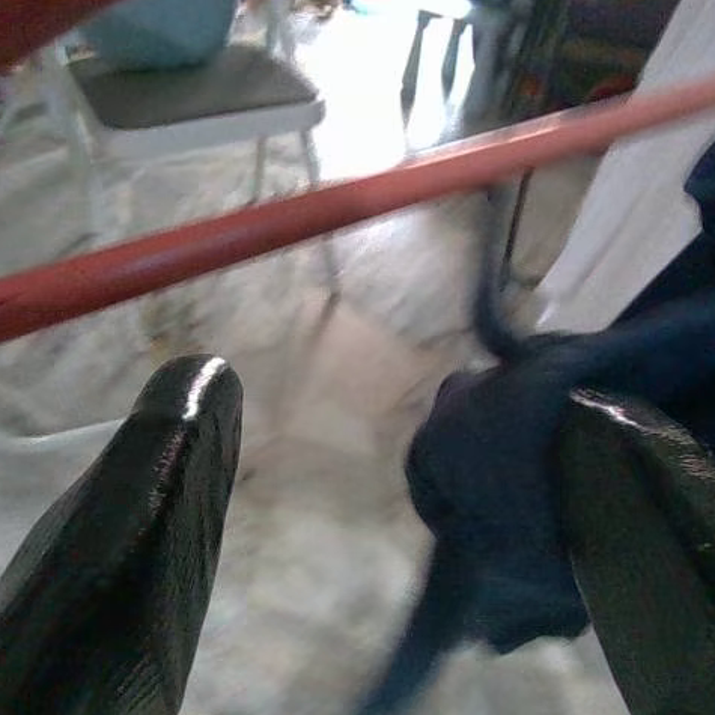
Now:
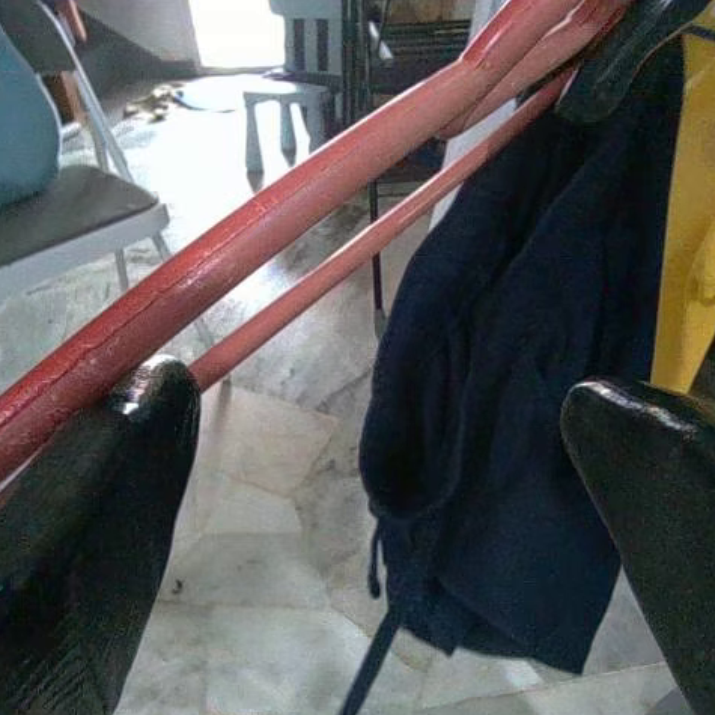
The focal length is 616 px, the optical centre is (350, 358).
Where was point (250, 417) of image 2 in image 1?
[350, 335]
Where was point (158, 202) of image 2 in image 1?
[317, 97]
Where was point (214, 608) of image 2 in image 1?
[277, 504]
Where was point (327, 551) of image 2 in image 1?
[395, 482]
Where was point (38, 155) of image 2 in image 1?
[211, 25]
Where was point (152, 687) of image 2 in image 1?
hidden
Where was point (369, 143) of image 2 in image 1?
moved
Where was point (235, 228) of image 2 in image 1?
moved
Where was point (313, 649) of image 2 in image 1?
[361, 569]
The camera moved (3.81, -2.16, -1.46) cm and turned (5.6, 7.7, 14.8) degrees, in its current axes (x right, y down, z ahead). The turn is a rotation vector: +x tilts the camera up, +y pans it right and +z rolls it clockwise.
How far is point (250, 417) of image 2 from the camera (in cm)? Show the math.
Match in image 1: (350, 335)
Lens distortion: small
Without the rotation = (350, 335) rotated by (-5.6, -7.7, -14.8) degrees = (269, 406)
Shift in x = 269 - 250 = 19 px
Pixels from centre = 269 - 350 = -81 px
Depth = (focal length × move right - pixels from centre × move ahead) / shift = (616 × 3.81 - (-81) × (-1.46)) / 19 = (2346.96 - 118.26) / 19 = 2228.7 / 19 = 117.3 cm
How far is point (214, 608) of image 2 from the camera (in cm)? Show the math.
Match in image 1: (277, 504)
Lens distortion: small
Without the rotation = (277, 504) rotated by (-5.6, -7.7, -14.8) degrees = (239, 598)
Shift in x = 239 - 214 = 25 px
Pixels from centre = 239 - 350 = -111 px
Depth = (focal length × move right - pixels from centre × move ahead) / shift = (616 × 3.81 - (-111) × (-1.46)) / 25 = (2346.96 - 162.06) / 25 = 2184.9 / 25 = 87.4 cm
